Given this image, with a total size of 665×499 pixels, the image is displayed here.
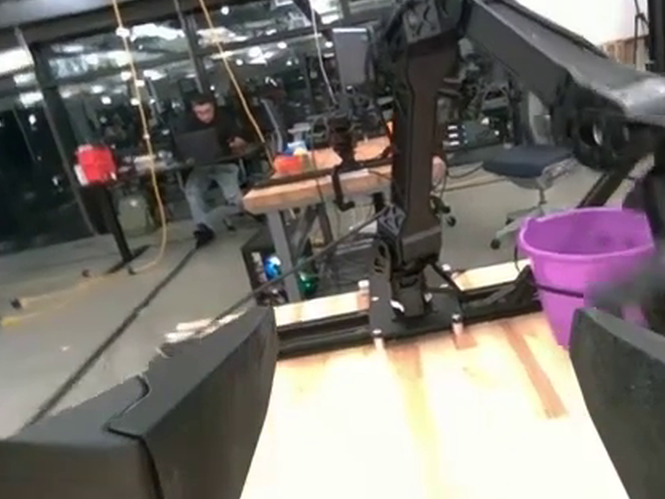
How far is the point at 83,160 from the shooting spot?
430.3 cm

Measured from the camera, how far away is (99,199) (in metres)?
4.646

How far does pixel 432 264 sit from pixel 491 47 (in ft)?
1.155

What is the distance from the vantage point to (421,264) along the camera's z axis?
0.687 m

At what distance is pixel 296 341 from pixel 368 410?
0.197 meters

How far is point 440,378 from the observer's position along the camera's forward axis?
0.599m

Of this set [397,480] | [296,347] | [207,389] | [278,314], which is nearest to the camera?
[207,389]

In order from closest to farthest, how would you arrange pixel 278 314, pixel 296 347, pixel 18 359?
pixel 296 347 < pixel 278 314 < pixel 18 359

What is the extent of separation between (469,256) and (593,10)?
221.3 centimetres

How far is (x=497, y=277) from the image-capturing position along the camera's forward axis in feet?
2.612

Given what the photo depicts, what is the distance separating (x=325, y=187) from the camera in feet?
6.336

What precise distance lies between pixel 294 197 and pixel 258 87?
2.880 meters

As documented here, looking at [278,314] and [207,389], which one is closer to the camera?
[207,389]

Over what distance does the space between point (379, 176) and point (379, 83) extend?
4.271 feet

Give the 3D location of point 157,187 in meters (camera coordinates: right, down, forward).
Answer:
(-1.518, -0.541, 4.684)

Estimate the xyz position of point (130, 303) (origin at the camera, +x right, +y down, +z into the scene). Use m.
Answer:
(-1.410, 0.375, 3.789)

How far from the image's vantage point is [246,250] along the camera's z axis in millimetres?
2693

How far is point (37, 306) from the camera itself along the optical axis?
4258 millimetres

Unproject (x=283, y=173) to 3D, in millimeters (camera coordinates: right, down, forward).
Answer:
(-194, -311, 2146)

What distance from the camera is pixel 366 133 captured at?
2168mm

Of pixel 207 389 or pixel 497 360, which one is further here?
pixel 497 360

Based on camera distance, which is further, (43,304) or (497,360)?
(43,304)

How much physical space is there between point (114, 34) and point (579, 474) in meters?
5.002
